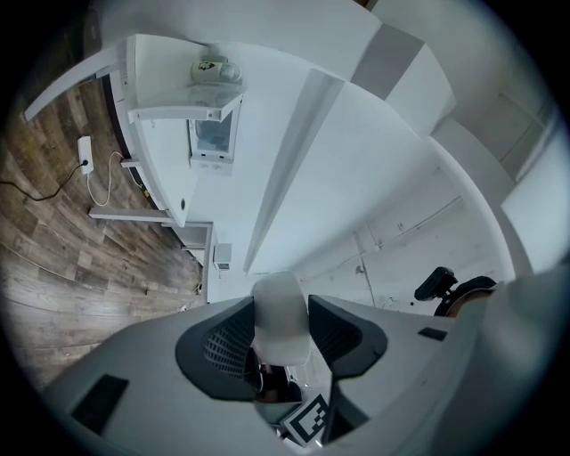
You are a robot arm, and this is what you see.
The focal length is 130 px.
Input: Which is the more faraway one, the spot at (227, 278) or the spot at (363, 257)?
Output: The spot at (227, 278)
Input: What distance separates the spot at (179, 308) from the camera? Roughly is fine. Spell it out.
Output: One hundred seventy-eight centimetres
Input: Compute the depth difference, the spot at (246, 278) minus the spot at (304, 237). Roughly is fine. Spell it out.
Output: Two hundred thirty-five centimetres
